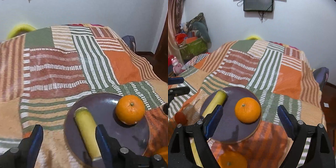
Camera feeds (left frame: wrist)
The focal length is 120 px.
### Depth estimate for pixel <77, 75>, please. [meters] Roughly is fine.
about 0.38 m

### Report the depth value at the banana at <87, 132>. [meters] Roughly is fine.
about 0.21 m

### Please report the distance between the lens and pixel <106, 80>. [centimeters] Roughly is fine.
about 39 cm

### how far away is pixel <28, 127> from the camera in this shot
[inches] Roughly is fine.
about 9 in

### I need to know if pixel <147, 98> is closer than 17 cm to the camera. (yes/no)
no

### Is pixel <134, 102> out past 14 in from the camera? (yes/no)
no

